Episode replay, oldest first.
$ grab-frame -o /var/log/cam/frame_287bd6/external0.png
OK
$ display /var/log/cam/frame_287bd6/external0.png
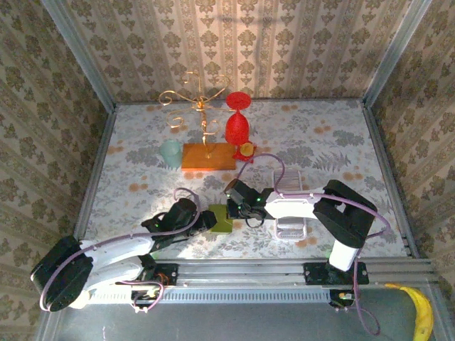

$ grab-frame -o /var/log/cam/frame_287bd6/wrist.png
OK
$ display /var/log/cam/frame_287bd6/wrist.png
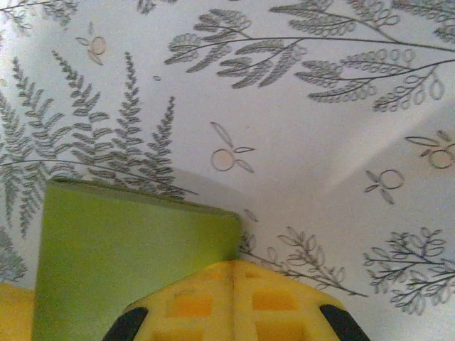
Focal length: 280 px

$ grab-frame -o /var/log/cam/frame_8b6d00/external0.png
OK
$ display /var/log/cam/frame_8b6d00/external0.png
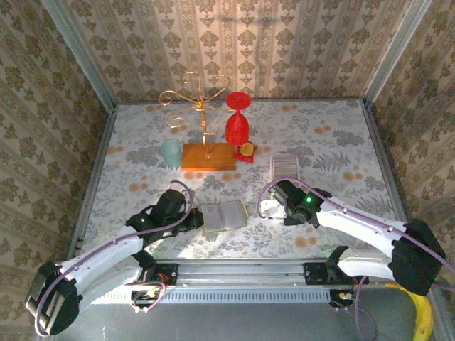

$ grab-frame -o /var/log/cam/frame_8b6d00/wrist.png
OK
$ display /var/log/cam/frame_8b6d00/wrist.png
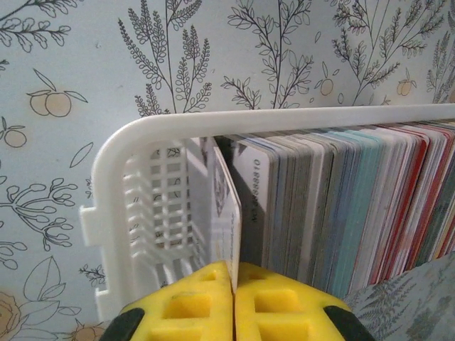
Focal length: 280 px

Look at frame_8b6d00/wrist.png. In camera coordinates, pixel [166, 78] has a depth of 11.8 centimeters.
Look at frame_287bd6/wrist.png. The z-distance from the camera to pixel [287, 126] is 8.8 centimeters.
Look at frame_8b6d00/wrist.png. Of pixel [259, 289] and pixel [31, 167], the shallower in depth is pixel [259, 289].
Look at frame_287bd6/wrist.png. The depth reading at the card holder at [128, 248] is 9.5 centimeters.
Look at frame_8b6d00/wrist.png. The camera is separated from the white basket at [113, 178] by 11.2 centimeters.
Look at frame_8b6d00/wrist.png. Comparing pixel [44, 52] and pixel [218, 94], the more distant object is pixel [218, 94].
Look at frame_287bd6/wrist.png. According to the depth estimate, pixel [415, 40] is 7.2 centimeters from the camera.
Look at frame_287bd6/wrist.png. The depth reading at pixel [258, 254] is 9.5 centimeters.
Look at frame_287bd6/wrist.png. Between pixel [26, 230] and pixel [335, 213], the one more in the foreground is pixel [335, 213].
